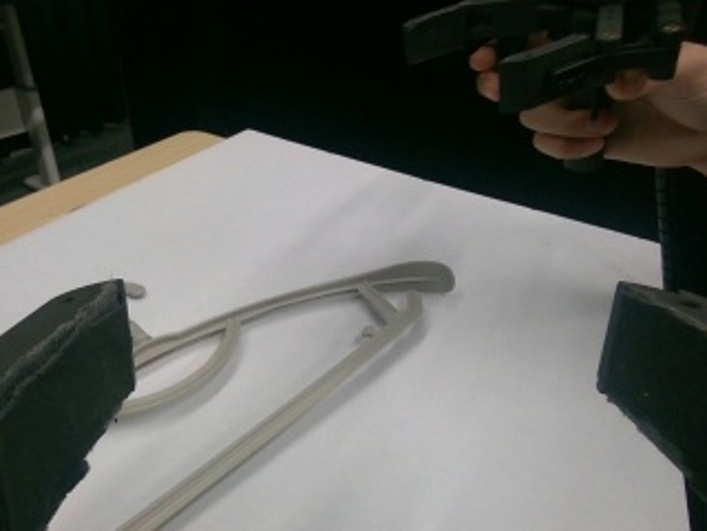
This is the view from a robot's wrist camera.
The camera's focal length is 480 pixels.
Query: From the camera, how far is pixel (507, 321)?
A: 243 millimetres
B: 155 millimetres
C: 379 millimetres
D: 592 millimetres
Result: C
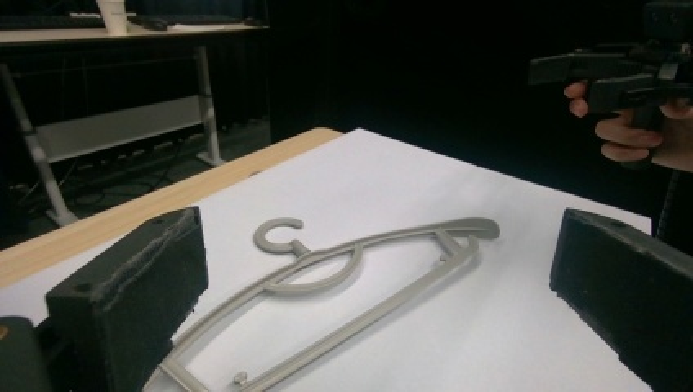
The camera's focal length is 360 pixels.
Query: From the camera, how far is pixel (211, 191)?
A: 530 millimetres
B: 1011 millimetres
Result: A
